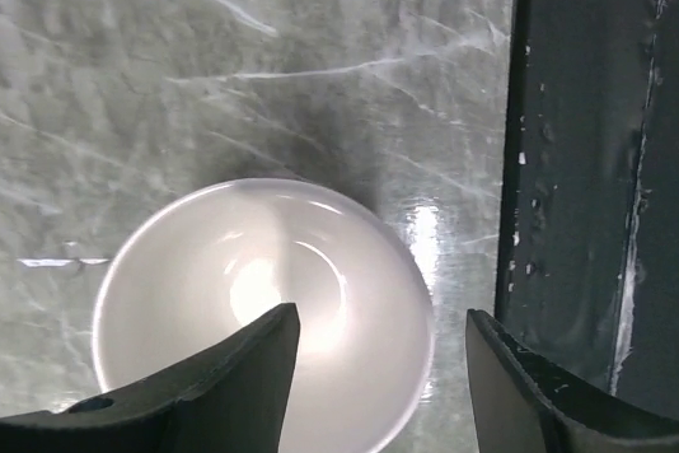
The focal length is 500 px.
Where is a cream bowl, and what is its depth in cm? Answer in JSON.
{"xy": [240, 248], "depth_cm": 22.3}
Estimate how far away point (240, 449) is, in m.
0.099
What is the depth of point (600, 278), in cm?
25.4
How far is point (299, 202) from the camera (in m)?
0.169
